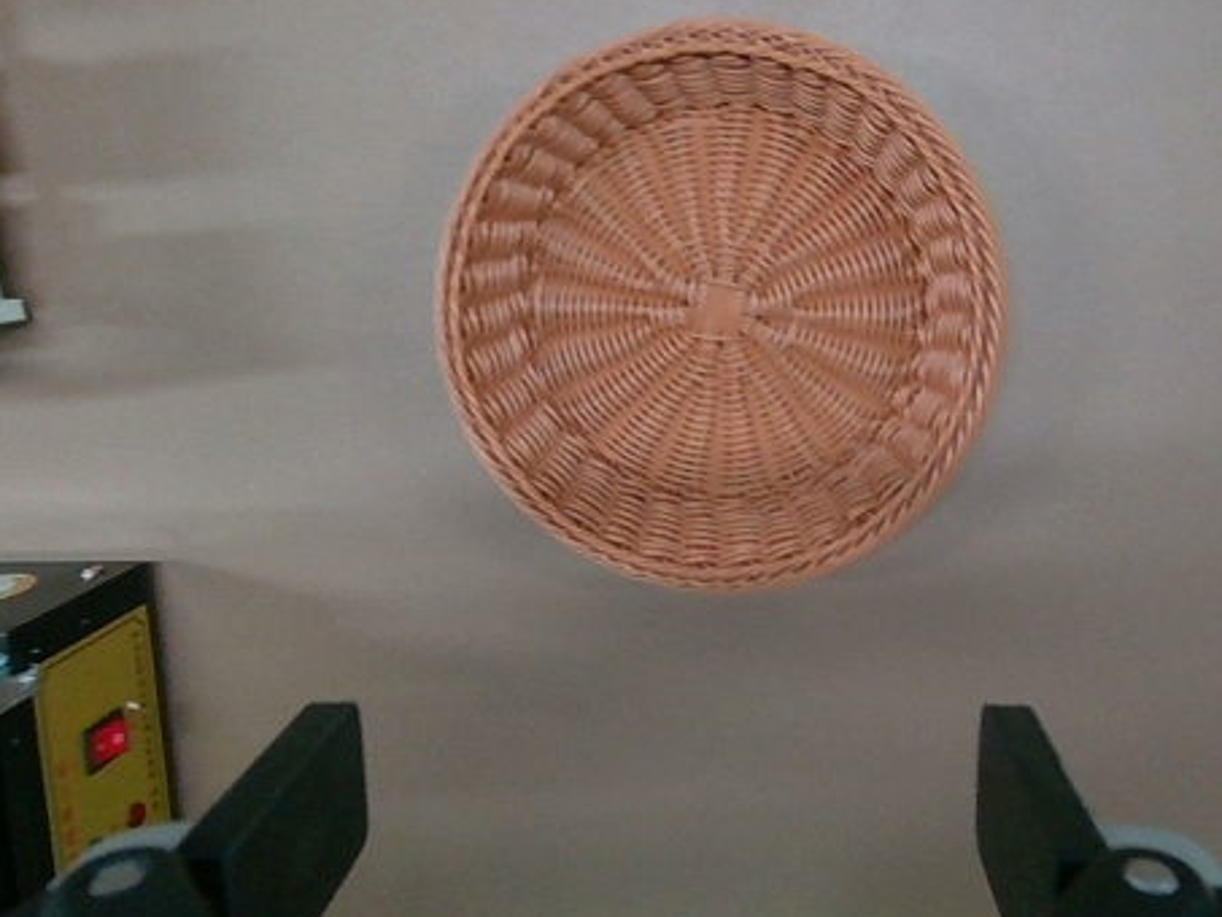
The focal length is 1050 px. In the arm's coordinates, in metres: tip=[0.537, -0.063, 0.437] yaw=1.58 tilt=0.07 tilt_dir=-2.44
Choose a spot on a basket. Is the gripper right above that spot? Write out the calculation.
Basket: at (724, 257)
Where the gripper would land: (765, 395)
Error right in the picture ~ -0.022 m
Error up in the picture ~ 0.076 m
Picture right, in the arm's axes = (cos(yaw), sin(yaw)) = (cos(1.58), sin(1.58)) = (-0.009, 1.000)
Picture up, in the arm's axes = (-sin(yaw), cos(yaw)) = (-1.000, -0.009)
Move = error right * picture right + error up * picture up = -0.022 * (-0.009, 1.000) + 0.076 * (-1.000, -0.009) = (-0.076, -0.023) m
Target = tip + move = (0.537, -0.063) + (-0.076, -0.023) = (0.461, -0.086) m
Length of the move = sqrt((-0.076)**2 + (-0.023)**2) = 0.079 m
Lined up (within 0.02 m)? 0.079 >= 0.02, so no
